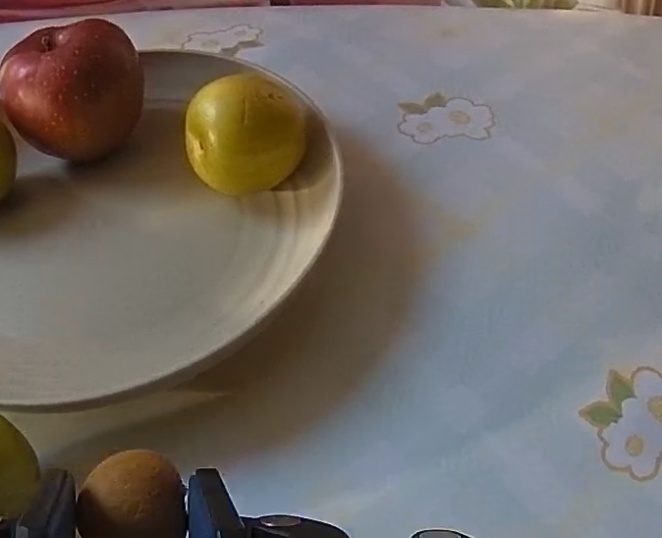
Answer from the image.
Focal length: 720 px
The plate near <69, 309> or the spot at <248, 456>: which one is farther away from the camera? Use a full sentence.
As for the plate near <69, 309> and the spot at <248, 456>, the farther away is the plate near <69, 309>.

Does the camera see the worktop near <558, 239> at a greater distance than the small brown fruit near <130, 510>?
yep

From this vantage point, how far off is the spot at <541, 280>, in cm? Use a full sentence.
The spot at <541, 280> lies at roughly 26.6 cm from the camera.

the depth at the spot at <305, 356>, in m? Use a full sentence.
The distance between the lens and the spot at <305, 356> is 0.247 m.

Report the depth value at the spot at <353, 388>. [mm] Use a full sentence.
From the lens, the spot at <353, 388> is about 238 mm away.

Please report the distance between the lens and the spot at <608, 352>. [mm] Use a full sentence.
In camera coordinates, the spot at <608, 352> has a depth of 243 mm.

